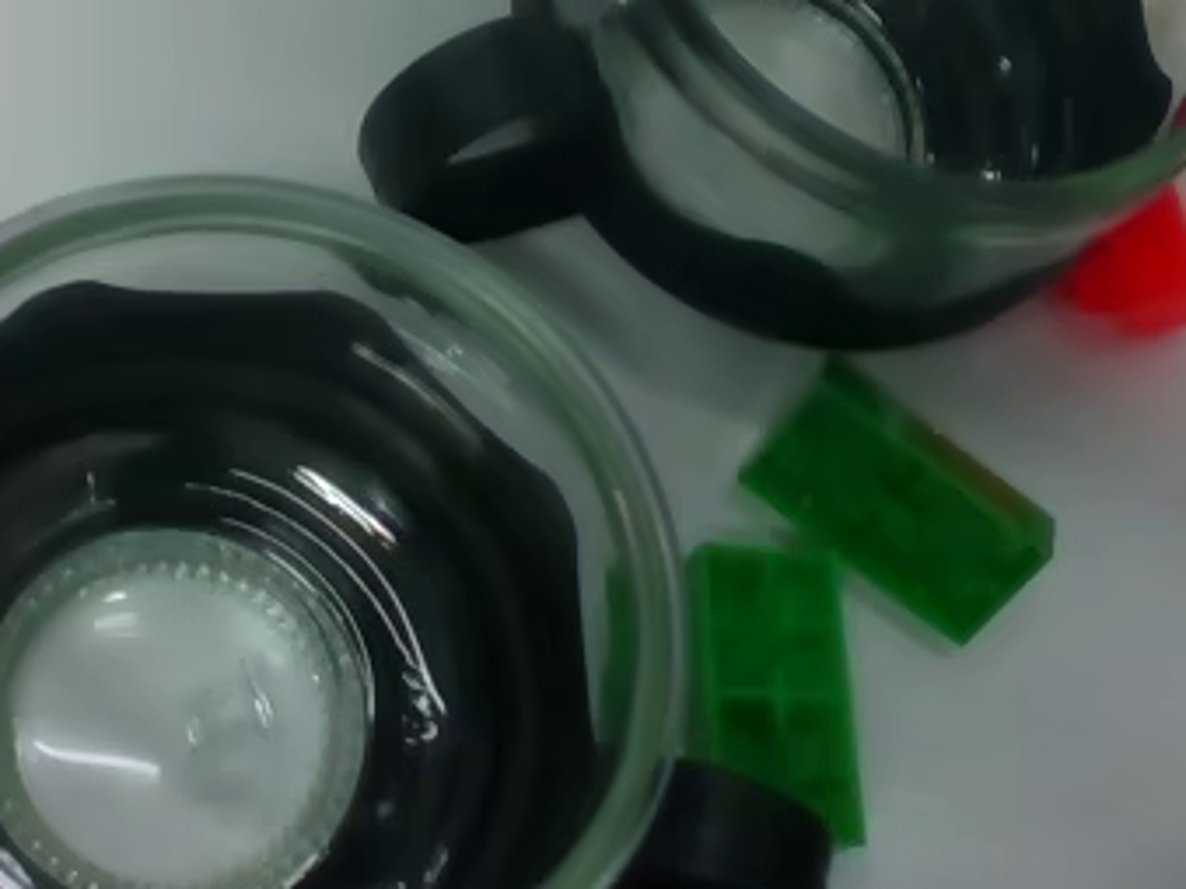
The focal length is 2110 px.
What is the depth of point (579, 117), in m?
0.217
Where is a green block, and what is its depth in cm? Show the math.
Pixel: (876, 484)
Endpoints: (789, 421), (1015, 592)
Size in the image = √((1015 - 789)² + (592 - 421)²) = 283 px
Actual size ≈ 3.1 cm
Distance = focal length × actual size / size in the image = 2110 × 3.1 / 283 = 23.1 cm
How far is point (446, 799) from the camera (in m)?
0.207
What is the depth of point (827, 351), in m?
0.244
